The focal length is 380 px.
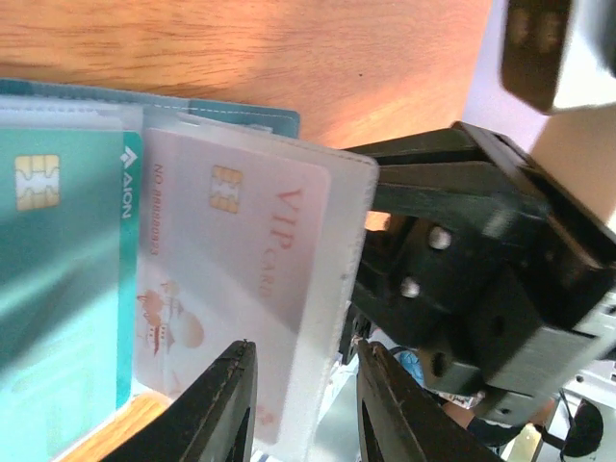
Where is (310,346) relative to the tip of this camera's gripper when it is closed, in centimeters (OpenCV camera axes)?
(0.1, -0.2, 0.6)

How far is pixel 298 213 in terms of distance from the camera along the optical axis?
91 millimetres

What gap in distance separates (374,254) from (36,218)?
4.29 inches

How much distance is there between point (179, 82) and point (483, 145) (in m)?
0.102

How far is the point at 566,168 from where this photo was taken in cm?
12.2

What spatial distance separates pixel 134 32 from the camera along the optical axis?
9.6 cm

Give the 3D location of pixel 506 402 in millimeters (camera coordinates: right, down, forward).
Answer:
(60, 52, 111)

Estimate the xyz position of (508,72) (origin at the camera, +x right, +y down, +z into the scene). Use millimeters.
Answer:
(68, -52, 124)

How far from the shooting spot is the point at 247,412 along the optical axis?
0.089 meters

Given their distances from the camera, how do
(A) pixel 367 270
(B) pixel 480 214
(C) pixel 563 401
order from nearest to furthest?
1. (B) pixel 480 214
2. (A) pixel 367 270
3. (C) pixel 563 401

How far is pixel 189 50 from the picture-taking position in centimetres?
11.2

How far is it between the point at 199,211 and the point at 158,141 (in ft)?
0.068

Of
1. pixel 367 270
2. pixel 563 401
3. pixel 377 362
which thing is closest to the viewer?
pixel 377 362

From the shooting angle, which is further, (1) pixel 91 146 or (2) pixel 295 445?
(2) pixel 295 445

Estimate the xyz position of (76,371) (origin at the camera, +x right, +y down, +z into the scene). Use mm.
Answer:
(-60, 37, 97)

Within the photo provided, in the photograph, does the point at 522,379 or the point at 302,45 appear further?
the point at 302,45

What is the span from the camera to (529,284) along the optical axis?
0.345ft

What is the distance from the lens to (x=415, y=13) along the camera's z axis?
0.865 feet

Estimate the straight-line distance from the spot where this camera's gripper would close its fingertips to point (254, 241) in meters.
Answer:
0.033

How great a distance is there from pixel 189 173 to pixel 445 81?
1.248 feet

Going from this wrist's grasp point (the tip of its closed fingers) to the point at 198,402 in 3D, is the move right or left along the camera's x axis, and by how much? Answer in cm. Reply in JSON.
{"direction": "left", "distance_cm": 1.9}

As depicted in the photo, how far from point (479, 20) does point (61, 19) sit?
50.3 centimetres

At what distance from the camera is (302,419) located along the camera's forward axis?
108 mm

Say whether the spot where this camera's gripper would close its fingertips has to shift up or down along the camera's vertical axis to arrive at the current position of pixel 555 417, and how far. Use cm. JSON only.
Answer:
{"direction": "down", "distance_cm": 25.9}

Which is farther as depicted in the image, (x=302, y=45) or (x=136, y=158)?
(x=302, y=45)

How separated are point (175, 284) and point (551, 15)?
12.7 cm

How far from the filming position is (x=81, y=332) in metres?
0.095
